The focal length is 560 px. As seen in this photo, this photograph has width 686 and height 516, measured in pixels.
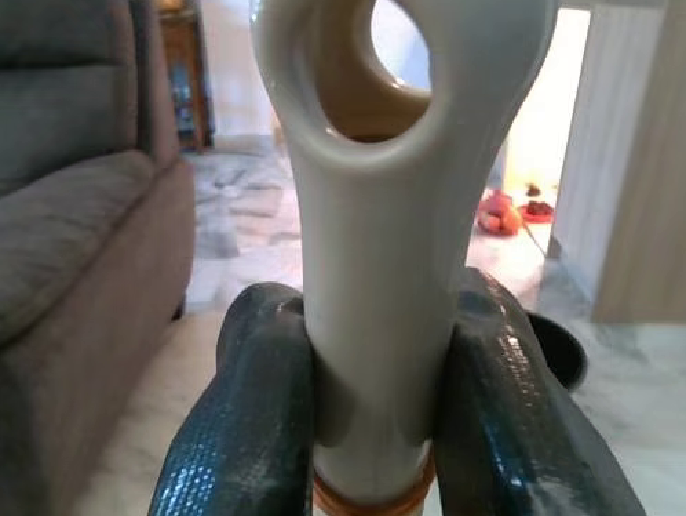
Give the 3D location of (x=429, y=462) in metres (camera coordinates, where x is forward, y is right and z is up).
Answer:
(0.093, 0.014, -0.034)

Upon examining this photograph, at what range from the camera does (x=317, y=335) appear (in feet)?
0.249

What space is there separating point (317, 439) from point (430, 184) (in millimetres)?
46

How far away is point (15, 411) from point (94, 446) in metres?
0.171

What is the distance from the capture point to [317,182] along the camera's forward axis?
0.063m

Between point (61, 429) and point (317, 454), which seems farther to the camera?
point (61, 429)

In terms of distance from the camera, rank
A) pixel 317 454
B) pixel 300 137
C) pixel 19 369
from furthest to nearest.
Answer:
pixel 19 369 → pixel 317 454 → pixel 300 137

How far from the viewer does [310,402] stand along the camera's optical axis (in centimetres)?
7.1

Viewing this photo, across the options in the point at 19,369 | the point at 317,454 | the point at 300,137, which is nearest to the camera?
the point at 300,137

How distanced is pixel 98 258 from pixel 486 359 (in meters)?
0.912

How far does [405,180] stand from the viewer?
5.9cm

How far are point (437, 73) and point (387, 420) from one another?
48 mm

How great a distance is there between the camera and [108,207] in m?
0.936

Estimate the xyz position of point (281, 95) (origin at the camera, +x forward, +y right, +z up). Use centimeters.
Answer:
(6.1, -0.7, 1.7)

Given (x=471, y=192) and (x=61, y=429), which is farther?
(x=61, y=429)

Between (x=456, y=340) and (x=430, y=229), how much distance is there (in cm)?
2.0

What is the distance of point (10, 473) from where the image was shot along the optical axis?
77.7 cm

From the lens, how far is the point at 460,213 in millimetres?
64

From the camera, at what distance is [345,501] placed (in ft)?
0.302

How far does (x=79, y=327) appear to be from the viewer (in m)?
0.836

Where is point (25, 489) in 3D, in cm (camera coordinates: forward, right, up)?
(78.4, -45.6, -33.2)

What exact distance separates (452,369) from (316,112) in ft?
0.126
